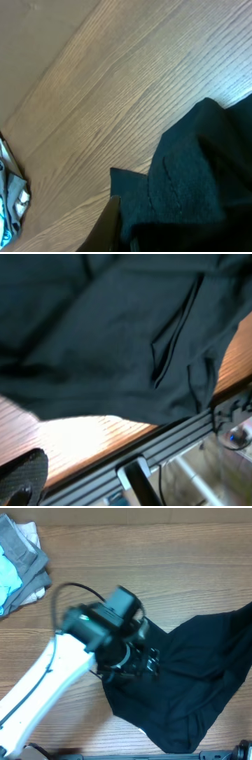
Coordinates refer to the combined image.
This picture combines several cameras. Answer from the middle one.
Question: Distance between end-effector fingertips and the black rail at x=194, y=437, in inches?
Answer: Approx. 11.9 inches.

